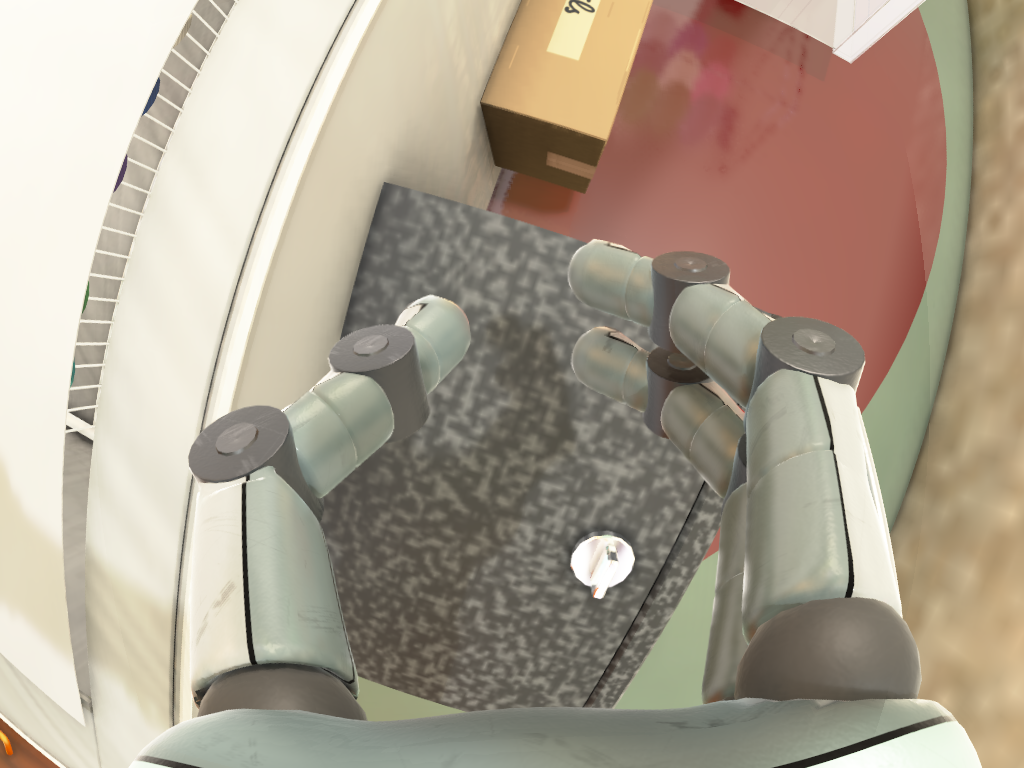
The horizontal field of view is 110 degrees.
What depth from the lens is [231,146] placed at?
154mm

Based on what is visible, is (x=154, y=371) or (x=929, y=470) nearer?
(x=154, y=371)

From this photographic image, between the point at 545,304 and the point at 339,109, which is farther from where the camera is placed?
the point at 545,304

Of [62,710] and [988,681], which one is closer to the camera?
[62,710]

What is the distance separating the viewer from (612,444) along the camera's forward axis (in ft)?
0.854

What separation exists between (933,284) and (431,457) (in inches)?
30.33

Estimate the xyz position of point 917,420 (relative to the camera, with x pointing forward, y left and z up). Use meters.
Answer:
(0.621, -0.594, -0.053)

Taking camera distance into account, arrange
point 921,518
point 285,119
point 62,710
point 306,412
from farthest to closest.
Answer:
point 921,518, point 62,710, point 285,119, point 306,412

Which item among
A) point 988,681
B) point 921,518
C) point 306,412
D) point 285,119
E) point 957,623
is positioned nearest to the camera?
point 306,412

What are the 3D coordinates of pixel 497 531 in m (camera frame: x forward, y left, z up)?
(0.276, 0.008, -0.078)

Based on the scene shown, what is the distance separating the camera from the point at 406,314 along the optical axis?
120 mm

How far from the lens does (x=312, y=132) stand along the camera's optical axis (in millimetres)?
152

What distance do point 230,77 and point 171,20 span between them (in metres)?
0.040

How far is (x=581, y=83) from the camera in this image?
13.97 inches

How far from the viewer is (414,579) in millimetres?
287

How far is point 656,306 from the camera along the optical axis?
0.335ft

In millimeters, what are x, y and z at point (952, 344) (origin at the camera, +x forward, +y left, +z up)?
(602, -657, 59)

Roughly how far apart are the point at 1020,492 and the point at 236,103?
0.774 m

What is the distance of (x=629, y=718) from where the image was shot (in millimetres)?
35

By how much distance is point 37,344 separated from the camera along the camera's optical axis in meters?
0.148

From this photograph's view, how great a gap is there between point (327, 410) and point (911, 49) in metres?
1.016

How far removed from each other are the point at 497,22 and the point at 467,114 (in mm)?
72

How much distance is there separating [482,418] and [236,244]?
145mm
